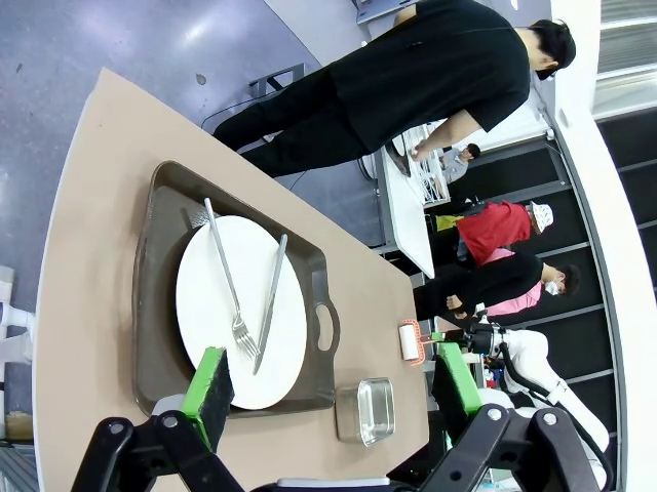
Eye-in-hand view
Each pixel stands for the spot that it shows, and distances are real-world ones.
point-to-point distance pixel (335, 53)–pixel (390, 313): 310.0 centimetres
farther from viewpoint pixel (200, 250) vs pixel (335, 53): pixel (335, 53)
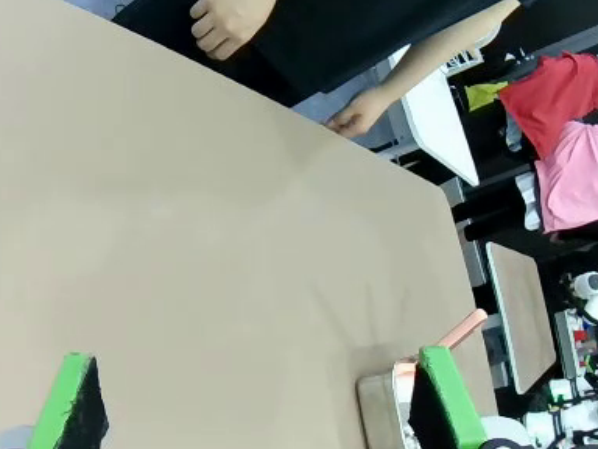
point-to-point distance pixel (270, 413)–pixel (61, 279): 24.7 centimetres
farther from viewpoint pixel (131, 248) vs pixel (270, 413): pixel (270, 413)
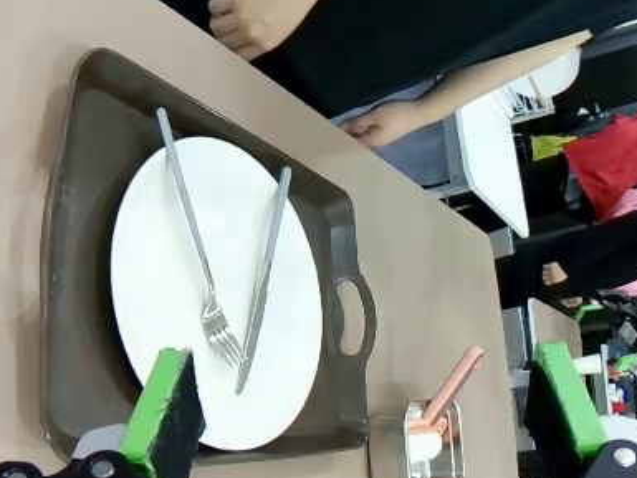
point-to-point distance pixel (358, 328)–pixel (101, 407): 37.6 centimetres
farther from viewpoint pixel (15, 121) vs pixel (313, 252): pixel (313, 252)
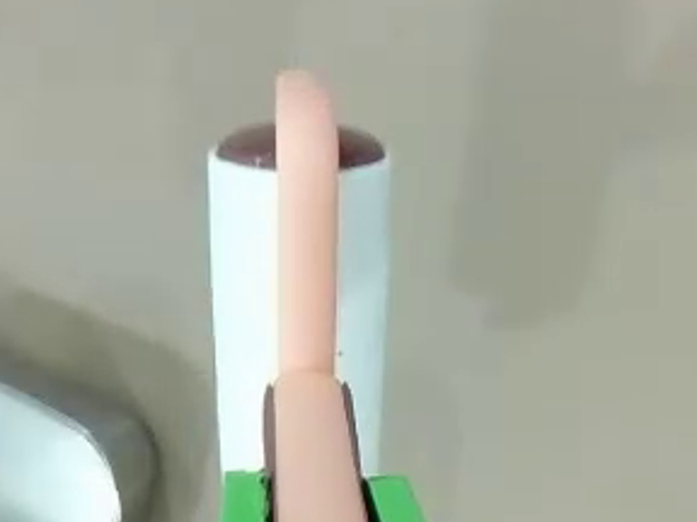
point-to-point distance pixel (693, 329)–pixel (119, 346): 25.3 centimetres
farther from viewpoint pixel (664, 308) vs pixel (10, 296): pixel (10, 296)
